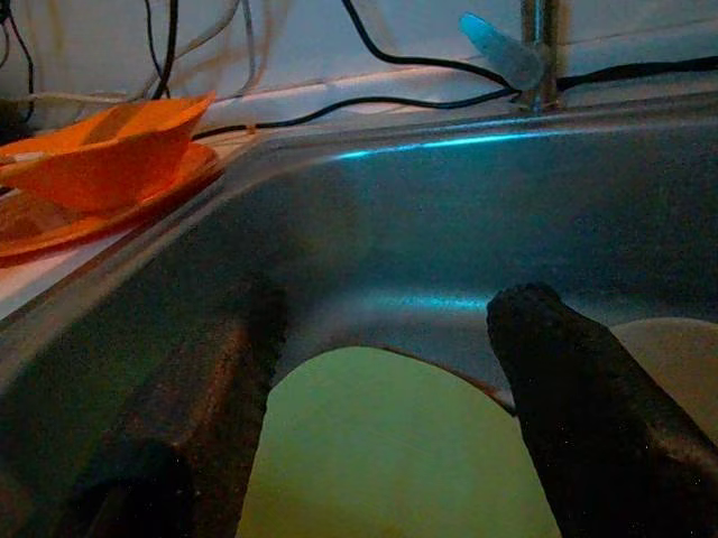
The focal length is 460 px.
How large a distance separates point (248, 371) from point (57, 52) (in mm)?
664

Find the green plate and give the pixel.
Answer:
(381,450)

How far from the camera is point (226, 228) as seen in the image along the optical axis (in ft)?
1.121

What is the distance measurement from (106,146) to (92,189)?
0.135 feet

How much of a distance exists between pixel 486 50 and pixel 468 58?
77 mm

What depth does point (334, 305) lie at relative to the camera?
41.0 cm

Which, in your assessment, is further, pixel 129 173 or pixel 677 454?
pixel 129 173

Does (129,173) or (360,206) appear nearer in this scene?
(129,173)

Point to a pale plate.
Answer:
(674,349)

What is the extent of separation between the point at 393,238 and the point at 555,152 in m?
0.150

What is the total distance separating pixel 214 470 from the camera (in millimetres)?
61

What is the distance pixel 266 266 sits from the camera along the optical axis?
373 mm

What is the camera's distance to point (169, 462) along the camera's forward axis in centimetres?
5.3

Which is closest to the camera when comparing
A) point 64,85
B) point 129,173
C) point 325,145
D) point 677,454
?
point 677,454

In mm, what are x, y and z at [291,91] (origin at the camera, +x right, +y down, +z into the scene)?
(-72, -182, 469)

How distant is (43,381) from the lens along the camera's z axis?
20.5 cm

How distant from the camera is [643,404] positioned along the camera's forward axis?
0.198 ft

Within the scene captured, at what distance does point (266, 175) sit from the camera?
37.7 centimetres

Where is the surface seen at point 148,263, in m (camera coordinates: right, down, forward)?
(-0.133, 0.000, 0.281)
